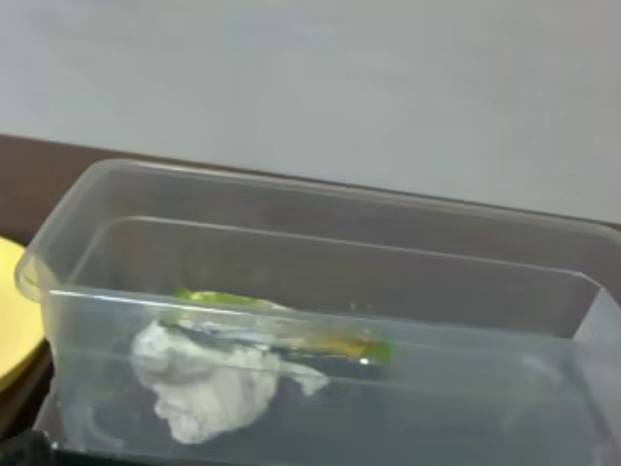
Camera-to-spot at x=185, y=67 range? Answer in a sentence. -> The z-distance from the camera to the spot at x=185, y=67 is 575 mm.
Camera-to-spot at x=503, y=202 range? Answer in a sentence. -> The z-distance from the camera to the spot at x=503, y=202 is 631 mm.
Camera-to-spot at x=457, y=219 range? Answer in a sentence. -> The z-distance from the camera to the spot at x=457, y=219 is 355 mm.
